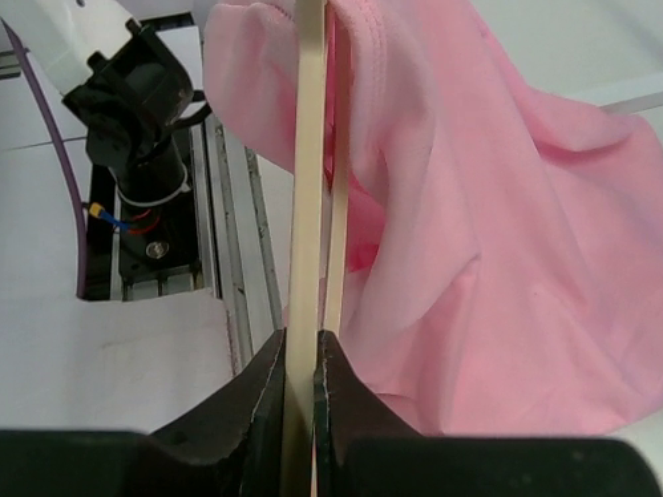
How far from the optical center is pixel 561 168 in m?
0.476

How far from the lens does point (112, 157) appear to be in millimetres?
419

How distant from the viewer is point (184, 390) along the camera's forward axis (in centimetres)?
37.6

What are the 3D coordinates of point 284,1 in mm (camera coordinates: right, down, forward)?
(-14, -73, 159)

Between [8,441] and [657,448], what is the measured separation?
0.403 meters

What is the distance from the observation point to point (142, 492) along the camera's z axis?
1.62 inches

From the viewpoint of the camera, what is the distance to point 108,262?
1.498 feet

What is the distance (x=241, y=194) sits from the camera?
0.510 m

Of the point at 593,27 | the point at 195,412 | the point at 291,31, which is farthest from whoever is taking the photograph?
the point at 593,27

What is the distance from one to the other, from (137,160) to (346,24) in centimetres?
31.9

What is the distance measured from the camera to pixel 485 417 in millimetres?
350

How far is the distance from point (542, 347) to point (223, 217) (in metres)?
0.299

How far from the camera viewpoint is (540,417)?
1.152 ft

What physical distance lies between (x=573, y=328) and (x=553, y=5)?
497 millimetres

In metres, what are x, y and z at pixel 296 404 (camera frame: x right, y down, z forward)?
(-0.007, 0.033, 0.107)

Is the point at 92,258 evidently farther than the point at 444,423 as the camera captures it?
Yes

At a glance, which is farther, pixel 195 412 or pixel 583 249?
pixel 583 249

